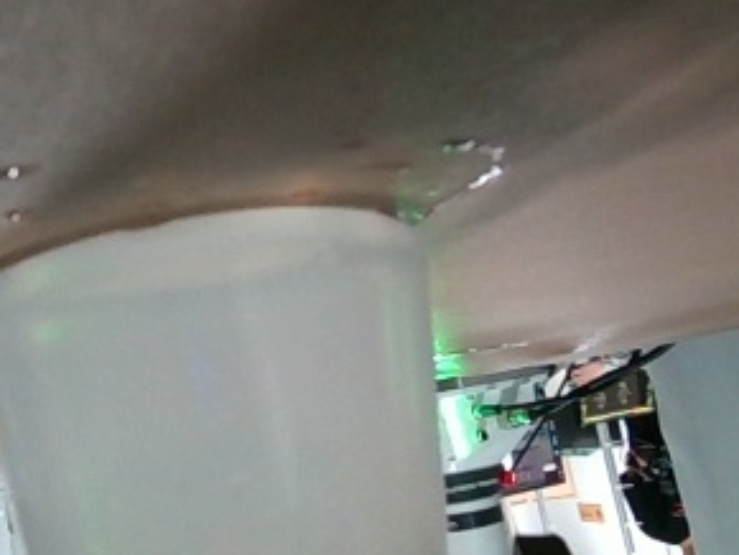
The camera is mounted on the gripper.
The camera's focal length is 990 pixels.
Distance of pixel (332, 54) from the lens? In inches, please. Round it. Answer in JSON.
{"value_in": 3}
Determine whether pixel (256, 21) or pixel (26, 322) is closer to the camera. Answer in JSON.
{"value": "pixel (256, 21)"}
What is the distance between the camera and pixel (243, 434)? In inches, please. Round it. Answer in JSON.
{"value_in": 5}
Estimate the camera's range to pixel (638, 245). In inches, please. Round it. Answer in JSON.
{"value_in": 10}
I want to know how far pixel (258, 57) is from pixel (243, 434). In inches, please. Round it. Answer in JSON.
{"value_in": 2}
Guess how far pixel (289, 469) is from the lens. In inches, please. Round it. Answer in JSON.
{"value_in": 5}
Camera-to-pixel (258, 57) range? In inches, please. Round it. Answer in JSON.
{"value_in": 3}
